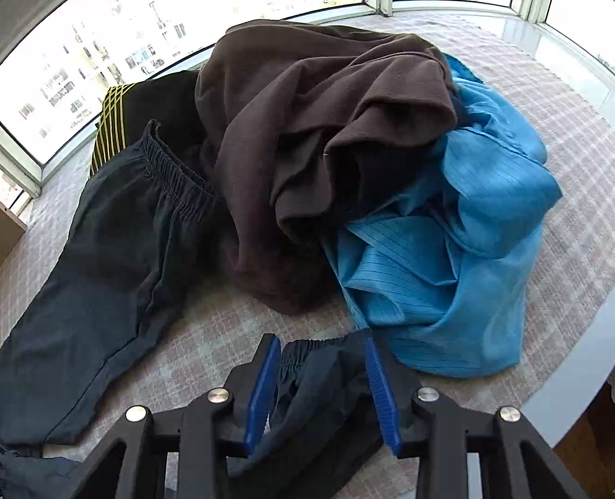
Operator: So how far away from us is the surface at (146, 352) in this picture? No need to be exact.
Robot: The depth is 9in.
Operator: how far between the surface at (288, 308) and the surface at (214, 446)
No need to be exact.
Robot: I get 7in.
Operator: Is the surface at (336, 464) or is the surface at (129, 117) the farther one from the camera?
Robot: the surface at (129, 117)
Operator: Tell me: the surface at (278, 114) or the surface at (288, 308), which is nearer the camera?
Robot: Looks like the surface at (278, 114).
Operator: How far does the camera sit from the surface at (214, 446)? No need to be exact.
Robot: 2in, roughly.
Operator: Q: distance between the surface at (146, 352) and the surface at (195, 85)? No need to be exact.
Robot: About 11in apart.
Operator: Depth estimate for the surface at (195, 85), please. No need to be exact.
Robot: Its depth is about 10in.
